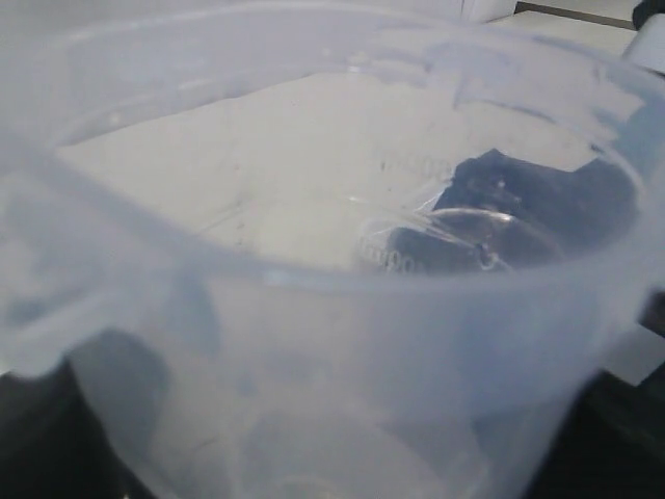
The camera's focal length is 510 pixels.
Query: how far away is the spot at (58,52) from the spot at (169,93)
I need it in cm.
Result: 10.0 centimetres.
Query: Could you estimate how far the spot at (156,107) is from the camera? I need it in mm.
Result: 471 millimetres.
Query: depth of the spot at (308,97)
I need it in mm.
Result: 528 millimetres.
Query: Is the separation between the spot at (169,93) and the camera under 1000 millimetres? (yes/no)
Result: Yes.
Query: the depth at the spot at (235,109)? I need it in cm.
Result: 49.5 centimetres.
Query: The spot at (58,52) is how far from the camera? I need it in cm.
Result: 39.6 centimetres.
